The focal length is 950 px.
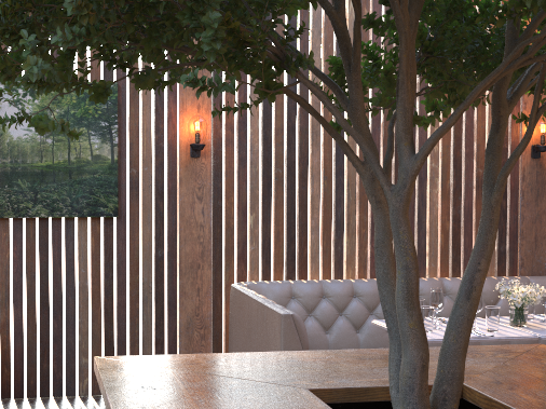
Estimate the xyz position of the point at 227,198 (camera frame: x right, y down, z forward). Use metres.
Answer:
(-0.35, -0.05, 7.26)

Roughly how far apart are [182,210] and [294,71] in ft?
15.2

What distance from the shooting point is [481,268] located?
2813 millimetres

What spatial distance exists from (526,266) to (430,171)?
1112 mm

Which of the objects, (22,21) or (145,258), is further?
(145,258)

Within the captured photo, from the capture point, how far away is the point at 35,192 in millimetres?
6838

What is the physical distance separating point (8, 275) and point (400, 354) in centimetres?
465

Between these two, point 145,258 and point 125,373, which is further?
point 145,258

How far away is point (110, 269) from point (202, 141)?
1171 millimetres

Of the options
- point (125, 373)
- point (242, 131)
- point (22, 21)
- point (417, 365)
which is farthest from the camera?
point (242, 131)

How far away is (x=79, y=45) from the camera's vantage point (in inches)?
95.7

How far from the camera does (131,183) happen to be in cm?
708

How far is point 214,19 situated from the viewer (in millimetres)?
2295

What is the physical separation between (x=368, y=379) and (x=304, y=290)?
4.04 metres

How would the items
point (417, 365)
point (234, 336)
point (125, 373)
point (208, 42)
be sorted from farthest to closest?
point (234, 336) → point (125, 373) → point (417, 365) → point (208, 42)

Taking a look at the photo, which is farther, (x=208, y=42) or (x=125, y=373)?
(x=125, y=373)

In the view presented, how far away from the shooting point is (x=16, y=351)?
6905 millimetres

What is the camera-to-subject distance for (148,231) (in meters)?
7.12

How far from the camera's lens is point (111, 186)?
697cm

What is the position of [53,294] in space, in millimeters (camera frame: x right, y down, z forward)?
(-1627, 665, 6958)

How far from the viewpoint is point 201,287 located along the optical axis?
284 inches

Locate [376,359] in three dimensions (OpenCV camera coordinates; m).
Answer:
(0.37, 0.56, 3.50)

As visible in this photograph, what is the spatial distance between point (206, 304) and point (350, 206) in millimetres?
1352
